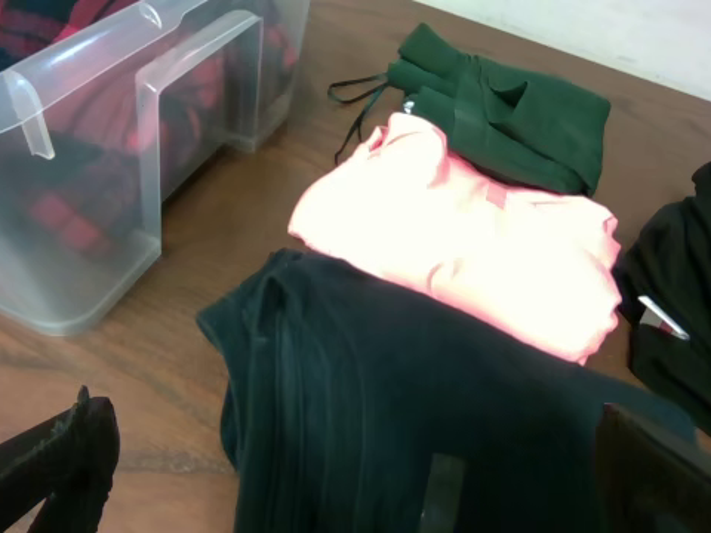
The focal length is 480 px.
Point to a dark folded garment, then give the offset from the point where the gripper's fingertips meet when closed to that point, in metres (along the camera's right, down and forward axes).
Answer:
(374,400), offset (0.007, 0.015, 0.082)

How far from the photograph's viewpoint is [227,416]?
0.192 meters

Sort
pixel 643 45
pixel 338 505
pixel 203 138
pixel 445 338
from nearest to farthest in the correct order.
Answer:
pixel 338 505 < pixel 445 338 < pixel 203 138 < pixel 643 45

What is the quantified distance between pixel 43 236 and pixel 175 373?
80 millimetres

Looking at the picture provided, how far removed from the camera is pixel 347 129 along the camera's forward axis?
1.193ft

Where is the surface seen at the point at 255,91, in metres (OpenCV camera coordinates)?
(-0.060, -0.106, 0.289)

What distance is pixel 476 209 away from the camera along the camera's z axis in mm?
264

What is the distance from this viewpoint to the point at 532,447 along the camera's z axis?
0.169m

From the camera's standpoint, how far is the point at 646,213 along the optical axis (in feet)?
1.170

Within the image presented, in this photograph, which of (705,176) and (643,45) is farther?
(643,45)

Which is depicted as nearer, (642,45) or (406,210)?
(406,210)

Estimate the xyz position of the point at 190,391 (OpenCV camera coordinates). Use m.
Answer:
(-0.073, 0.055, 0.213)

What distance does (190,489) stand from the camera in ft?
0.612

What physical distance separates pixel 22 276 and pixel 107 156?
0.057 metres

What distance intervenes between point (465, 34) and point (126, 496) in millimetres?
520

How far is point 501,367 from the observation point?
7.64 inches

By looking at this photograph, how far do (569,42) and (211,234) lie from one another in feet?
1.537

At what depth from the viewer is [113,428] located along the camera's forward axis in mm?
95
